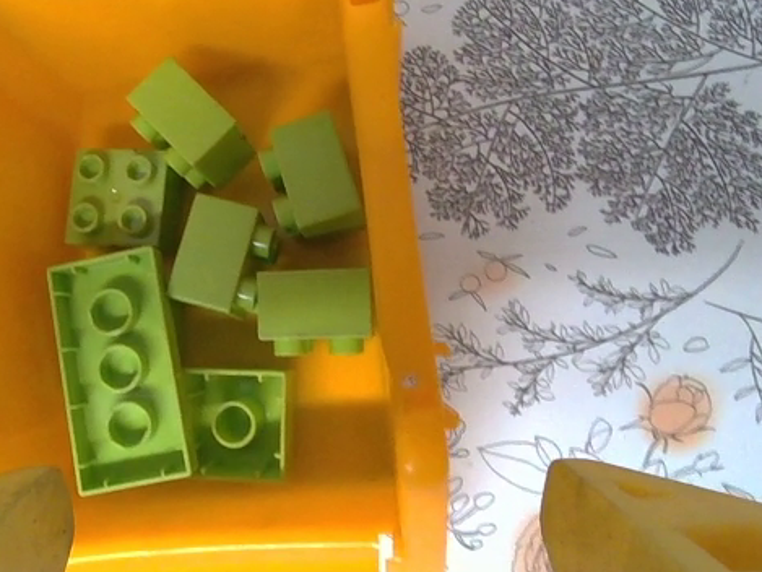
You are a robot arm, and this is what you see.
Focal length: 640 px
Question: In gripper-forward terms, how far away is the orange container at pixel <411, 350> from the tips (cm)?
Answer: 3.9 cm in the pointing direction.

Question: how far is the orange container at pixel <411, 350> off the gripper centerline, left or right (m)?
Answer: Estimate: 0.022 m to the right.

